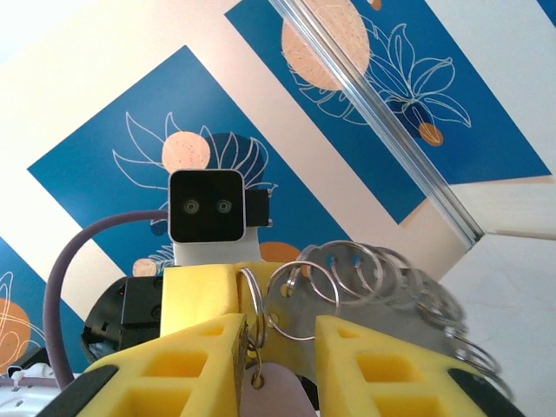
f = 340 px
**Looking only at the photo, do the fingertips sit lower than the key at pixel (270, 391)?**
no

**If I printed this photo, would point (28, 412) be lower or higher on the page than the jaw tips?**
lower

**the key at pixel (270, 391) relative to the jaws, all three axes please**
0.003 m left, 0.041 m down, 0.011 m forward

